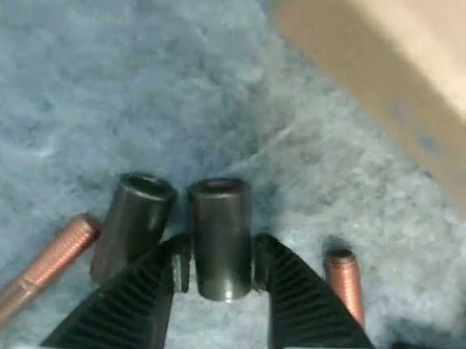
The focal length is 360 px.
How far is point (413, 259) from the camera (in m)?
0.12
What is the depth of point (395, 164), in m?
0.11
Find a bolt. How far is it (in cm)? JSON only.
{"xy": [31, 277], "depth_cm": 11.9}
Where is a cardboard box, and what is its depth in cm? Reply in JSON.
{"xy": [369, 72], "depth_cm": 7.5}
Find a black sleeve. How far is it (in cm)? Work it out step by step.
Pixel: (218, 221)
Opposite edges: (218, 178), (221, 300)
Apparent size = √((221 − 218)² + (300 − 178)²) = 122 px
Physical size ≈ 3.8 cm
Distance = focal length × physical size ÷ apparent size = 360 × 3.8 ÷ 122 = 11.2 cm
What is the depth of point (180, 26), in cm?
10.7
